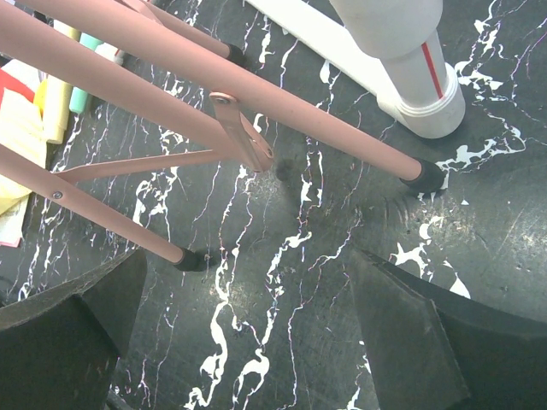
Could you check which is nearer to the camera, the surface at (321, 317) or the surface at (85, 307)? That would be the surface at (85, 307).
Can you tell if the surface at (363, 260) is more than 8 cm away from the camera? yep
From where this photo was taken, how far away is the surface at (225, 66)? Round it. About 14 cm from the camera.
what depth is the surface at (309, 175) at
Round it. About 29 cm from the camera.
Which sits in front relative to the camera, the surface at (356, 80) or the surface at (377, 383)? The surface at (377, 383) is closer to the camera.
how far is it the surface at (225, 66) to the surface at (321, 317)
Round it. Close to 19 cm.
